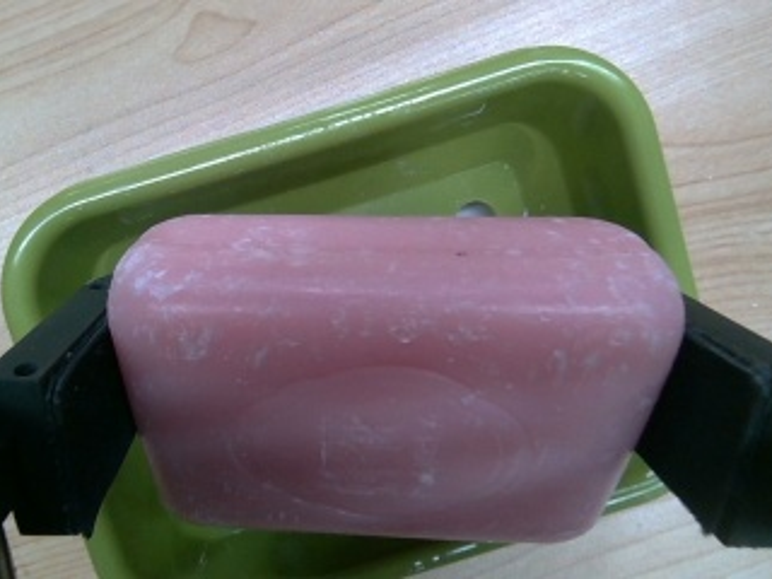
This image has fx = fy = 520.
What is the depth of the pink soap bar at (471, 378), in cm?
7.3
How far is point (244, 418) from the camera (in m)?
0.075
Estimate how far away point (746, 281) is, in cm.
13.7
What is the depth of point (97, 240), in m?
0.109
